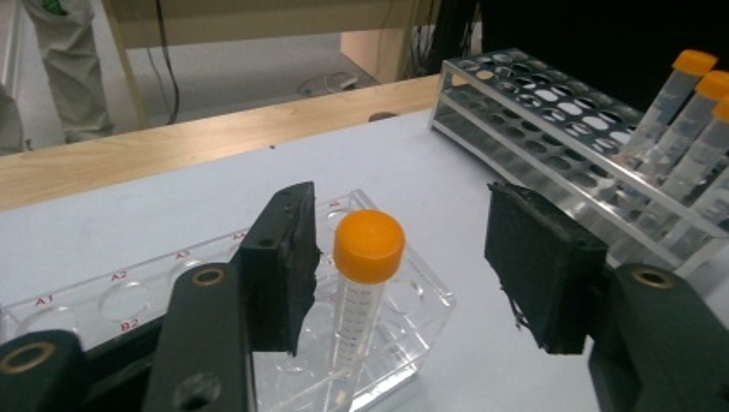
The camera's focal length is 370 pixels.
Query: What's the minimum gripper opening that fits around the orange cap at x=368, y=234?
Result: 2.0 centimetres
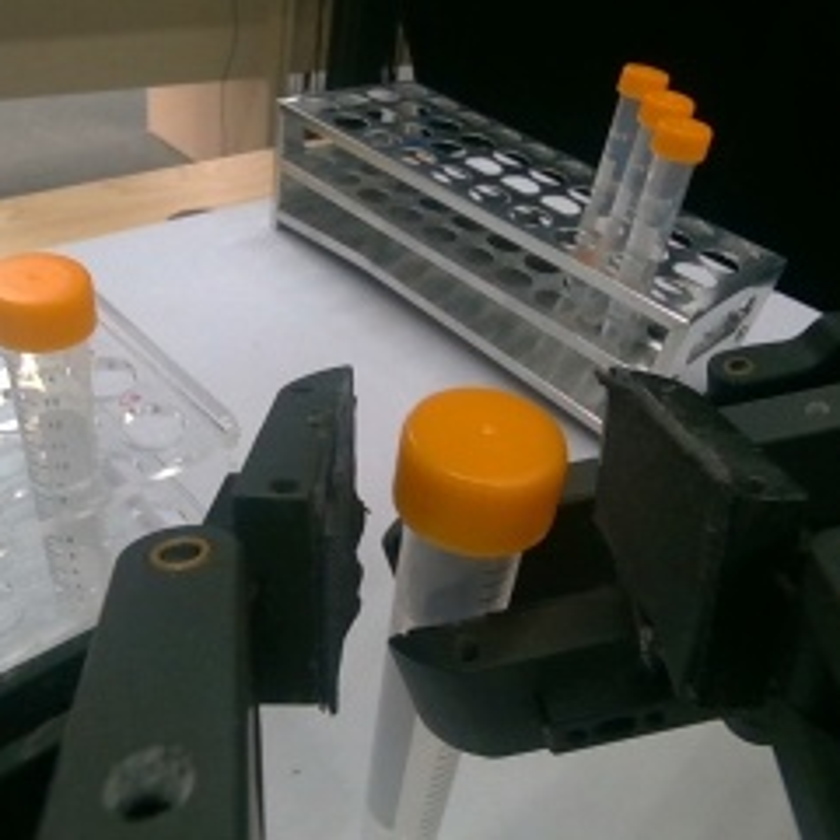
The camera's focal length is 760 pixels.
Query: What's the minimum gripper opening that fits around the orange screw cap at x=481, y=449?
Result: 2.0 centimetres
